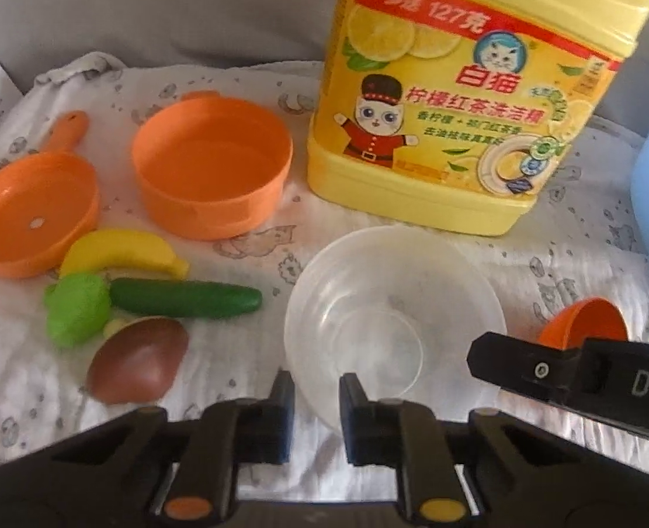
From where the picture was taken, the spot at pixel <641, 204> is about 29.4 cm away.
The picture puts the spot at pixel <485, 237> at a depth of 27.2 cm.
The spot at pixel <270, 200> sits 23.1 cm from the camera.
